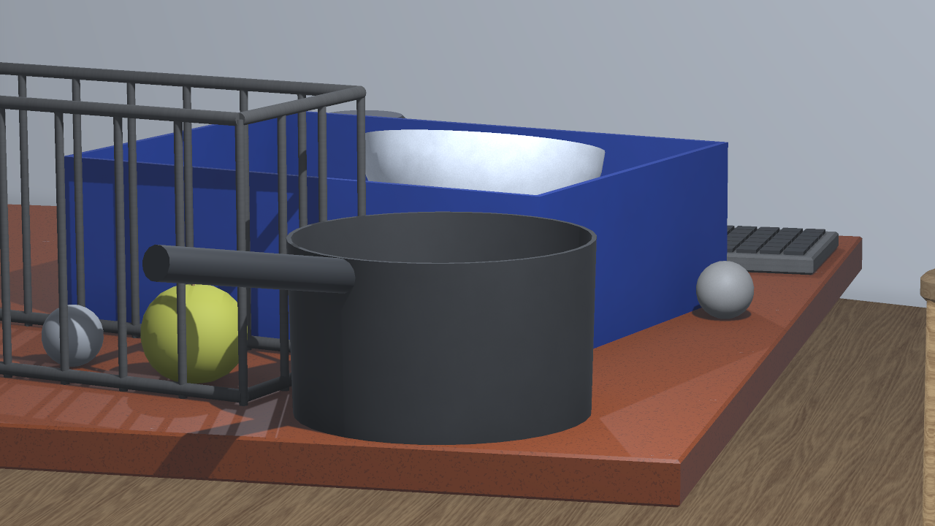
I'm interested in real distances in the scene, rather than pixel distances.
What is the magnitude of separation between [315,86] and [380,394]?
1.013 ft

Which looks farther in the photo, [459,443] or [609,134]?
[609,134]

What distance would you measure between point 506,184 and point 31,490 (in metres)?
2.39

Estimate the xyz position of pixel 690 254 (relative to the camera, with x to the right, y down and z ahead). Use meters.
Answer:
(0.166, -0.006, 2.555)

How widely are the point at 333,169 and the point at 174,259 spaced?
775mm

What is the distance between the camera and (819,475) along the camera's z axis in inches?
189.75

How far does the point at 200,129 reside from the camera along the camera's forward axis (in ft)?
8.79

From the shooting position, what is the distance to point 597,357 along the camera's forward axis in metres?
2.40

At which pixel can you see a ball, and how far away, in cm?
[724, 289], 251.2 cm

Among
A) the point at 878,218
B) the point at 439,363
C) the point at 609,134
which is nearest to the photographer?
the point at 439,363

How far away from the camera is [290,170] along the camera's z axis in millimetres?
2789

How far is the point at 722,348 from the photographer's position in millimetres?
2427

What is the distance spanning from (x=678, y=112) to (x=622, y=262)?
12.551 ft

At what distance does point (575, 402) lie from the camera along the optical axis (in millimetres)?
2181

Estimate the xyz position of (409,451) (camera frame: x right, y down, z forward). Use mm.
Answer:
(-36, 117, 2134)

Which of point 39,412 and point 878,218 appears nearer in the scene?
point 39,412

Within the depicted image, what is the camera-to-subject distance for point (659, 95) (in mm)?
6280

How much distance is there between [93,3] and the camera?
6986 millimetres
